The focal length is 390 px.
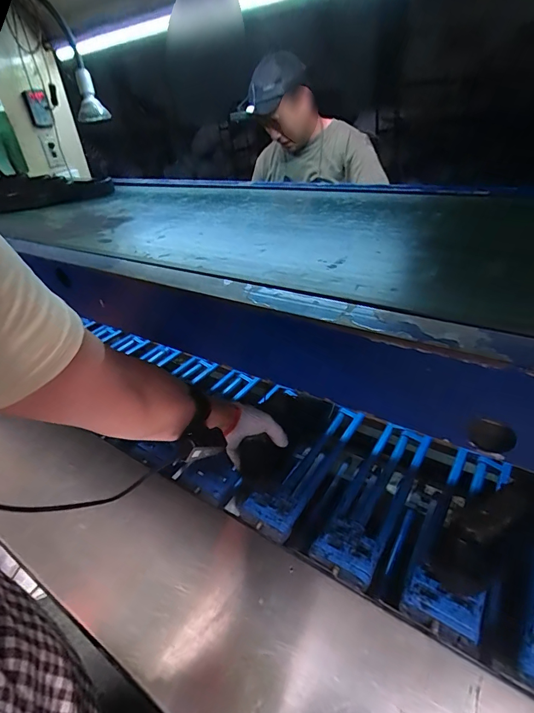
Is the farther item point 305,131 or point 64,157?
point 64,157

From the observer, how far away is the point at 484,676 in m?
0.428

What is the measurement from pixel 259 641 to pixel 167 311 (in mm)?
416

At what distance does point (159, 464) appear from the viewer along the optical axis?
0.777m

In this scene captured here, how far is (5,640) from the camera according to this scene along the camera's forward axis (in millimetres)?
311

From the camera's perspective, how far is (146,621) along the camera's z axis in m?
0.512

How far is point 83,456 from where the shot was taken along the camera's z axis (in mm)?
746

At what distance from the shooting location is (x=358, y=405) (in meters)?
0.312

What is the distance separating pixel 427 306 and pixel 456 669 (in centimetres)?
42.3

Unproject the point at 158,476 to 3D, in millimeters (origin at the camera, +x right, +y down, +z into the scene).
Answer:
(-196, 216, 697)

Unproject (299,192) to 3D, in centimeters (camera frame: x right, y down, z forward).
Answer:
(5.8, -29.6, 69.8)

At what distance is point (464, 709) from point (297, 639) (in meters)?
0.185

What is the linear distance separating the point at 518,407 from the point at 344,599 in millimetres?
387

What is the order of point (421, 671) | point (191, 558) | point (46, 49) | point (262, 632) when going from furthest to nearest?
point (46, 49)
point (191, 558)
point (262, 632)
point (421, 671)

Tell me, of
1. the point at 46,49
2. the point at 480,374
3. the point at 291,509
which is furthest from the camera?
the point at 46,49

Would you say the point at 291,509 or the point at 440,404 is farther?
the point at 291,509

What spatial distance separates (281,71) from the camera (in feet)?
3.487

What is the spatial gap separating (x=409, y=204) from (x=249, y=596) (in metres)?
0.598

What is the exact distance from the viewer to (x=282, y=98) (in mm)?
1063

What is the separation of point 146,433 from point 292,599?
29.5 cm

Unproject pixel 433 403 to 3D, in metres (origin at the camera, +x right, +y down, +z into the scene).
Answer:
(0.117, 0.033, 0.272)

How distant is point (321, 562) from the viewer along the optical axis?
1.887ft

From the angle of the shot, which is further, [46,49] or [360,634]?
[46,49]
